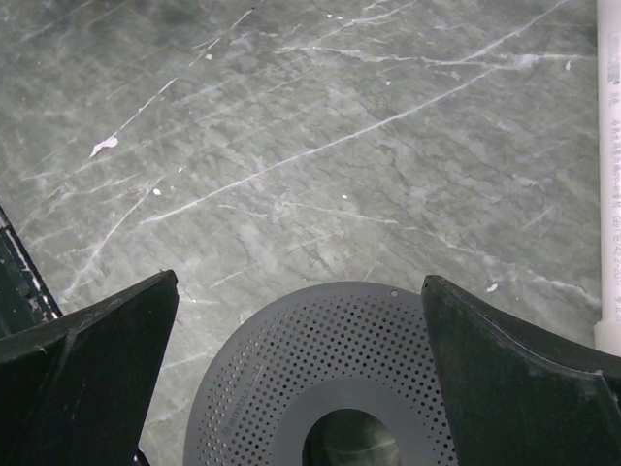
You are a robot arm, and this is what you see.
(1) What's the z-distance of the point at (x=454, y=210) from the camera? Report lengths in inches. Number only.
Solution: 12.5
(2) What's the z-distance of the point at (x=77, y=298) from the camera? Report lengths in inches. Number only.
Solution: 14.7
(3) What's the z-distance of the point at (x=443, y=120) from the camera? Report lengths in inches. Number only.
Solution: 13.3
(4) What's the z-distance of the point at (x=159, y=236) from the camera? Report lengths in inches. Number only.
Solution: 14.5
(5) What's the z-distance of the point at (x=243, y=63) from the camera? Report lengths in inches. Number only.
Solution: 15.6
